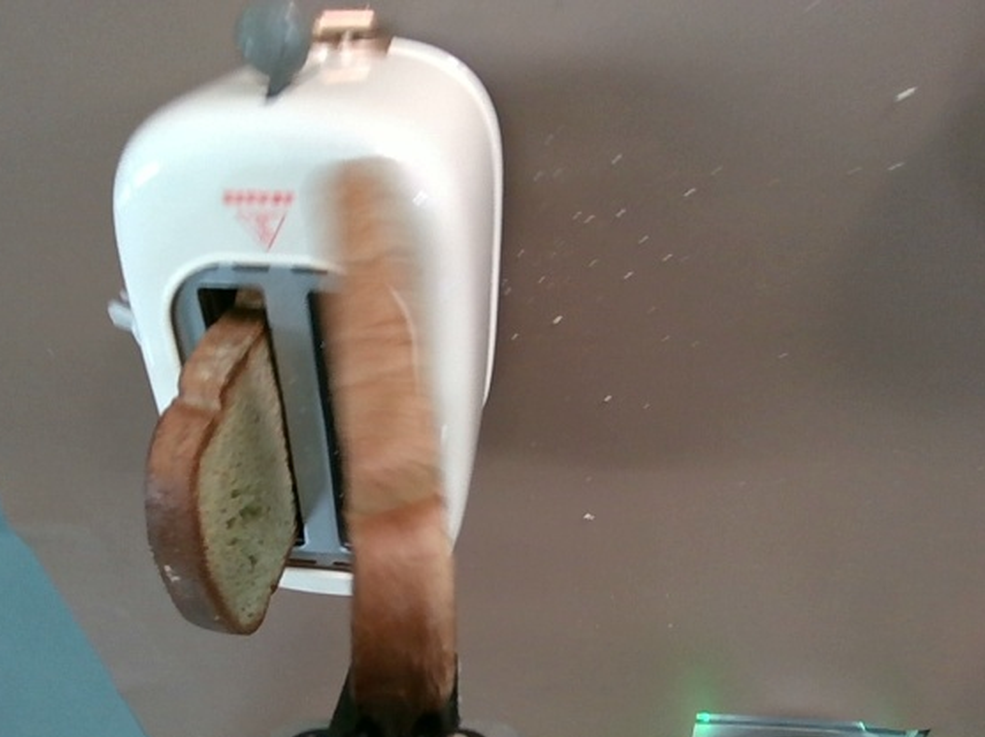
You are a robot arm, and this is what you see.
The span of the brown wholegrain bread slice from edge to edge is 19 mm.
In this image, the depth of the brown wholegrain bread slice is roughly 125 mm.
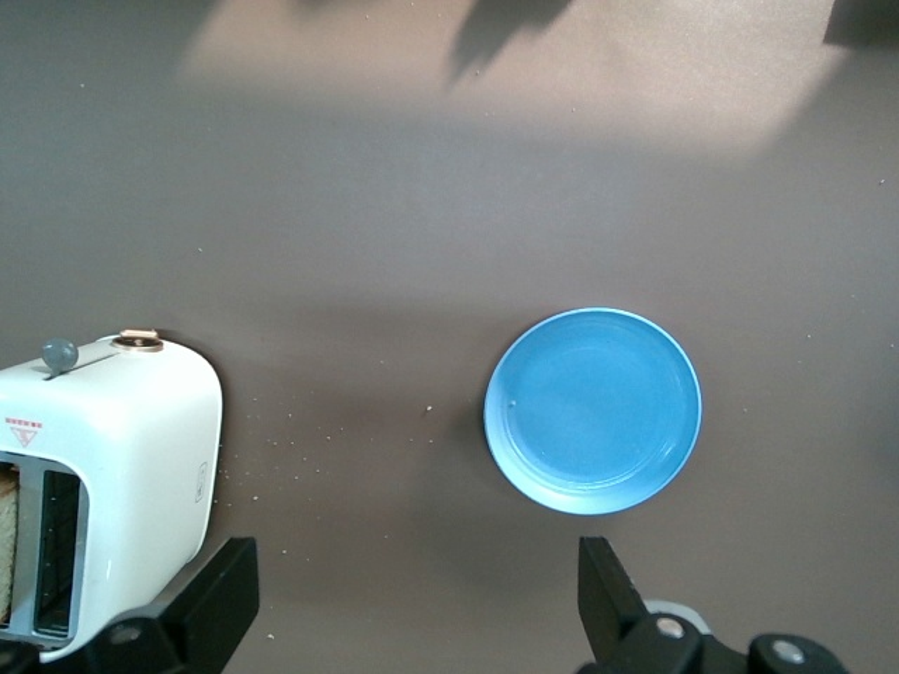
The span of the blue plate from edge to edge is 199 mm.
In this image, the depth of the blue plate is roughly 517 mm.
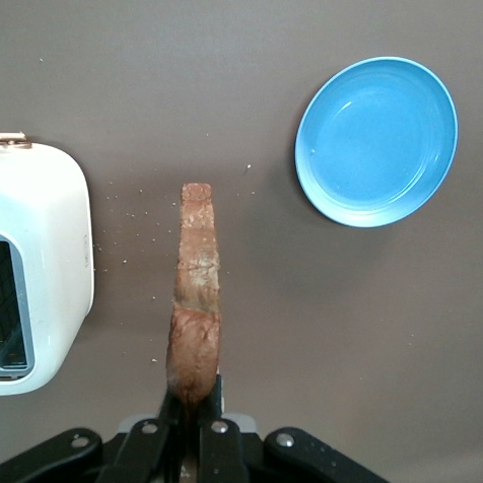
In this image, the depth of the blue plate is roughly 482 mm.
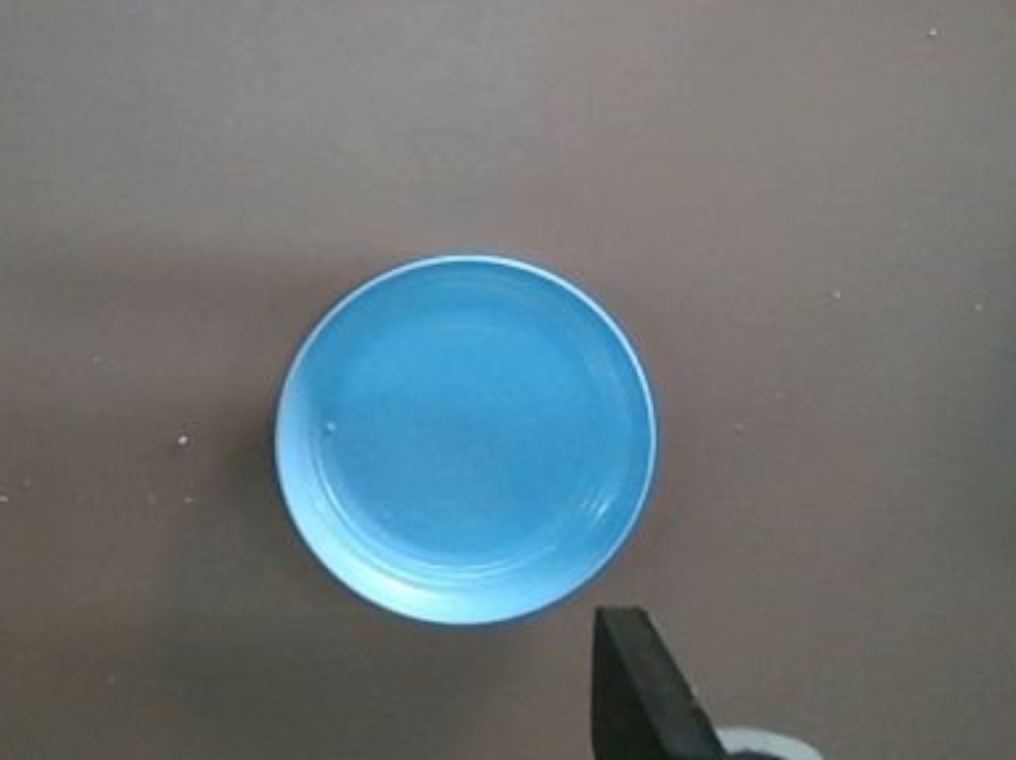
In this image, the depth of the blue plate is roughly 558 mm.
